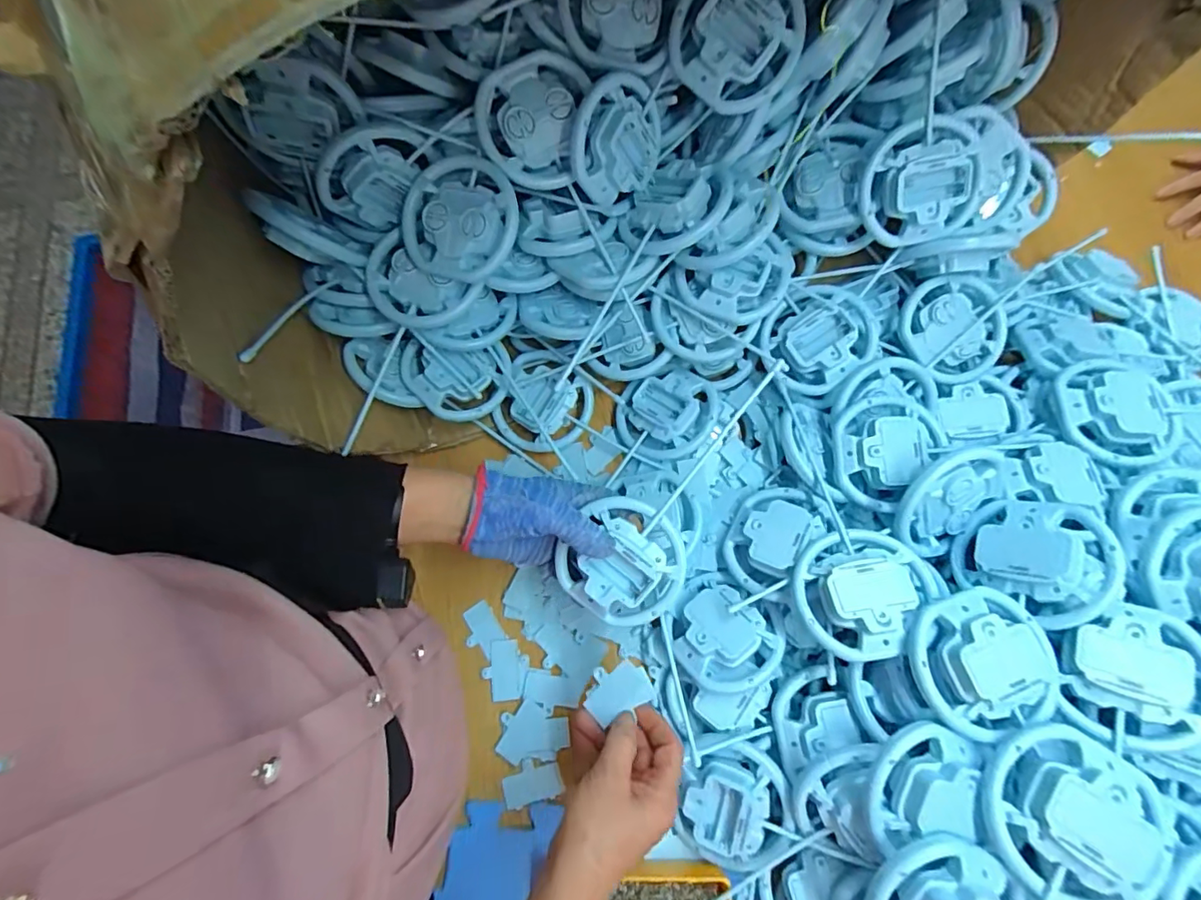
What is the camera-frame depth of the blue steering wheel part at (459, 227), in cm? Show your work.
Edge pixels: (465, 154), (465, 283)
True size parallel to the image plane ≈ 10.8 cm
Size in the image = 283 − 154 = 129 px
Focal length ≈ 520 px
Distance = focal length × true size ÷ size in the image = 520 × 10.8 ÷ 129 = 43.5 cm
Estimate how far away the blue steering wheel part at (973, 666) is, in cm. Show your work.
Edge pixels: (951, 595), (1013, 730)
True size parallel to the image plane ≈ 10.4 cm
Size in the image = √((1013 − 951)² + (730 − 595)²) = 149 px
Distance = focal length × true size ÷ size in the image = 520 × 10.4 ÷ 149 = 36.3 cm
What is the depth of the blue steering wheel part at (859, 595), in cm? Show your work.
Edge pixels: (793, 567), (902, 652)
True size parallel to the image plane ≈ 10.8 cm
Size in the image = √((902 − 793)² + (652 − 567)²) = 138 px
Distance = focal length × true size ÷ size in the image = 520 × 10.8 ÷ 138 = 40.7 cm
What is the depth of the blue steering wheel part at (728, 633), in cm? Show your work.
Edge pixels: (672, 643), (785, 643)
True size parallel to the image plane ≈ 9.7 cm
Size in the image = 785 − 672 = 113 px
Distance = focal length × true size ÷ size in the image = 520 × 9.7 ÷ 113 = 44.6 cm
